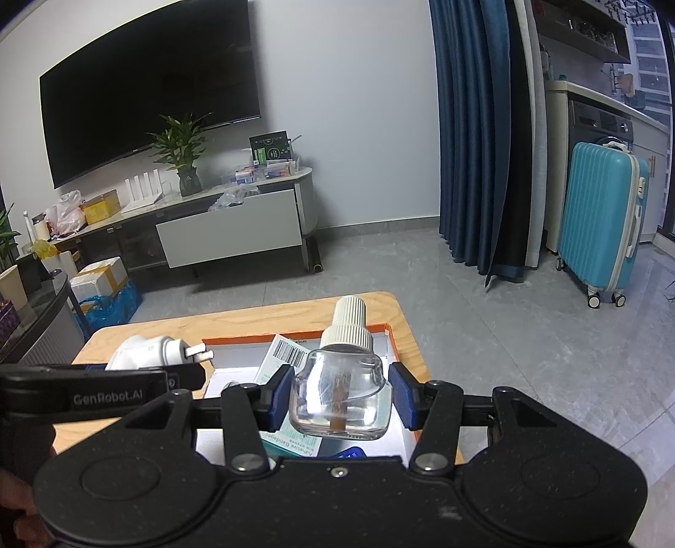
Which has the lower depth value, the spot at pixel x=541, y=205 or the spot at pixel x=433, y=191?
The spot at pixel x=541, y=205 is nearer.
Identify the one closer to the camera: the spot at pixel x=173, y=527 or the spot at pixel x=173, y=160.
The spot at pixel x=173, y=527, it seems.
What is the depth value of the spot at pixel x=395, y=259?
1.4 meters.
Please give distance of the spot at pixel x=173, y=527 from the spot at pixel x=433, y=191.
~1.8 meters
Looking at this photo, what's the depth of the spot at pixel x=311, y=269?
Approximately 1.4 meters.
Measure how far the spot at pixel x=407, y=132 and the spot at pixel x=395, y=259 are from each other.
Estimated: 0.7 meters.
